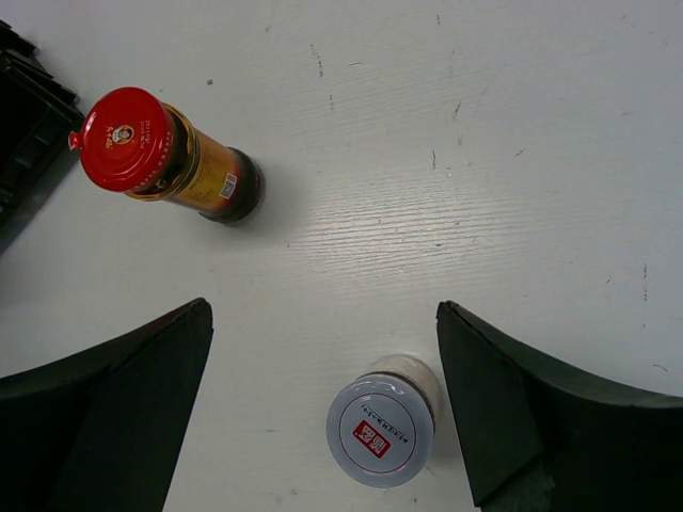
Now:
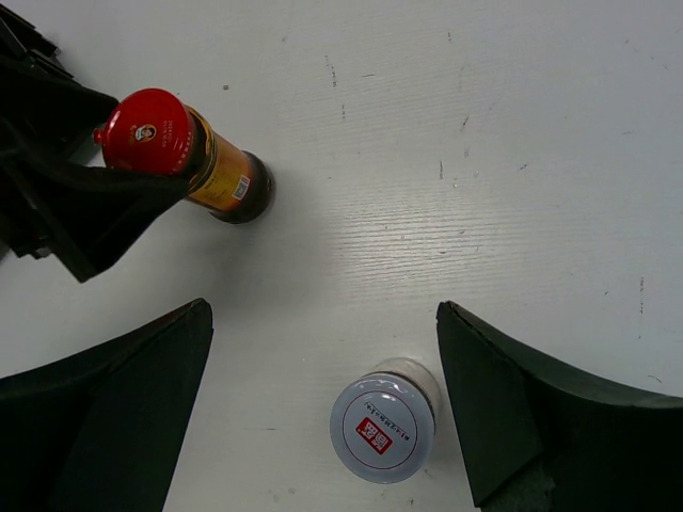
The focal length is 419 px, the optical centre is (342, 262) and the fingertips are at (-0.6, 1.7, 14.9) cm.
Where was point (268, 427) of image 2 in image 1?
[267, 428]
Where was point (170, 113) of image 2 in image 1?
[147, 112]
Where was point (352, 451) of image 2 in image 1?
[350, 455]
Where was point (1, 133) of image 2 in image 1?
out of view
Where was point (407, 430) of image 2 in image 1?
[405, 432]
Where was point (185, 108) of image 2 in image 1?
[162, 106]
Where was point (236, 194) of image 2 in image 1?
[223, 193]
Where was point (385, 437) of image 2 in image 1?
[383, 440]
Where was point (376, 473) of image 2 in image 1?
[374, 477]
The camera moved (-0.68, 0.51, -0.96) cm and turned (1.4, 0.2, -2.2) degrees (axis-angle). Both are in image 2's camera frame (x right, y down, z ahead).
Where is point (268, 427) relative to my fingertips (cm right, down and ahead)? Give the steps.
Match in image 1: (267, 428)
Lens distortion: small
Without the rotation = (267, 428) rotated by (-1.4, -0.2, 2.2) degrees = (258, 437)
Shift in x = 258 − 268 = -10 px
Pixels from centre = 258 − 342 = -84 px
Depth = (focal length × move right − pixels from centre × move ahead) ÷ shift = (419 × (-0.68) − (-84) × (-0.96)) ÷ (-10) = (-284.92 − 80.64) ÷ (-10) = -365.56 ÷ (-10) = 36.6 cm
Right of the camera = (x − centre x) × depth ÷ focal length = (268 − 342) × 36.6 ÷ 419 = -6.5 cm
Down from the camera = (y − centre y) × depth ÷ focal length = (427 − 262) × 36.6 ÷ 419 = 14.4 cm
Offset = (right, down, depth) − fingertips = (-6.5, 14.4, 36.6) − (-0.6, 1.7, 14.9) = (-5.9, 12.7, 21.7) cm
Between the fingers? no
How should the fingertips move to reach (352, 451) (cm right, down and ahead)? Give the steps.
Match in image 1: (350, 455)
Lens distortion: small
Without the rotation = (350, 455) rotated by (-1.4, -0.2, 2.2) degrees = (341, 468)
Shift in y = 468 − 451 = 17 px
Pixels from centre = 468 − 262 = 206 px
Depth = (focal length × move down − pixels from centre × move ahead) ÷ shift = (419 × 0.51 − 206 × (-0.96)) ÷ 17 = (213.69 − (-197.76)) ÷ 17 = 411.45 ÷ 17 = 24.2 cm
Right of the camera = (x − centre x) × depth ÷ focal length = (352 − 342) × 24.2 ÷ 419 = 0.6 cm
Down from the camera = (y − centre y) × depth ÷ focal length = (451 − 262) × 24.2 ÷ 419 = 10.9 cm
Offset = (right, down, depth) − fingertips = (0.6, 10.9, 24.2) − (-0.6, 1.7, 14.9) = (1.2, 9.2, 9.3) cm
Between the fingers? no
